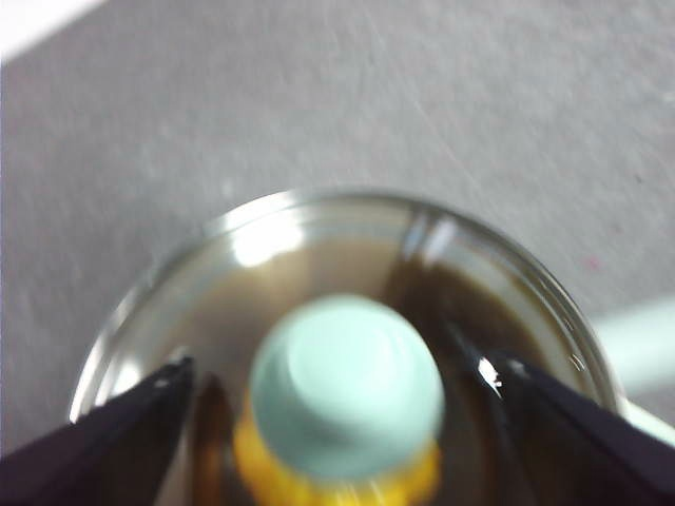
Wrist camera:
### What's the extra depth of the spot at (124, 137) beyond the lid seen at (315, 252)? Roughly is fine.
8 inches

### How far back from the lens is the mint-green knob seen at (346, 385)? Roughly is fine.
4 inches

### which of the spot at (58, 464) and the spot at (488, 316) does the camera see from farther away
The spot at (488, 316)

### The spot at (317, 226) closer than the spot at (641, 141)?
Yep

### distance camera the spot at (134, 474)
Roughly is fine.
4 inches

